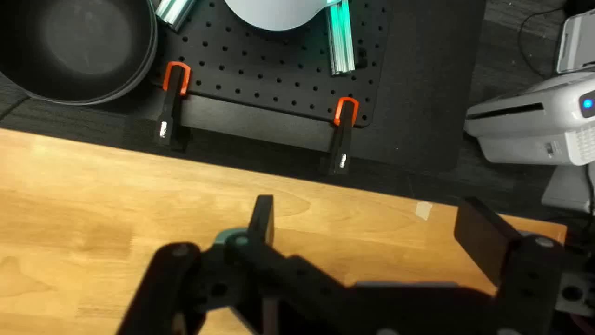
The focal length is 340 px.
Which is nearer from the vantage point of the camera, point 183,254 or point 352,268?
point 183,254

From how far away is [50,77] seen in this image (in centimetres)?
40.9

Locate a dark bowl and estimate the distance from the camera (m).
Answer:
(88,42), 0.423 m

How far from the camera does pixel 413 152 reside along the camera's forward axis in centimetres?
53.0

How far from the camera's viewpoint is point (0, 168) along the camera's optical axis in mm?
417

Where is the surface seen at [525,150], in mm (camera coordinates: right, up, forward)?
(853, 69, 1285)

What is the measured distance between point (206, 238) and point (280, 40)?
28.7 centimetres

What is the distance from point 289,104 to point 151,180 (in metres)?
0.208

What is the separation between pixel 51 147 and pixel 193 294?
432mm

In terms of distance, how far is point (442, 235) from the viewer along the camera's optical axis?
508 millimetres

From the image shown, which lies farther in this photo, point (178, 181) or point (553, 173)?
point (553, 173)

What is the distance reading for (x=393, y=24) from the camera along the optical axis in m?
0.512

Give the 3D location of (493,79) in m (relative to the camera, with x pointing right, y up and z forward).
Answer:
(0.885, 0.408, 1.554)

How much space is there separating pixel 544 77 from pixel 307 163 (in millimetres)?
1214

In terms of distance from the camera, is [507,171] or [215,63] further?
[507,171]

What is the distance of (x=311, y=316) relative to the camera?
8.0cm

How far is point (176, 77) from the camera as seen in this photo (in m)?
0.424

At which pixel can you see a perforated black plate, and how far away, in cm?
(274, 79), 46.6 cm

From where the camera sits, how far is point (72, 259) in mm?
436
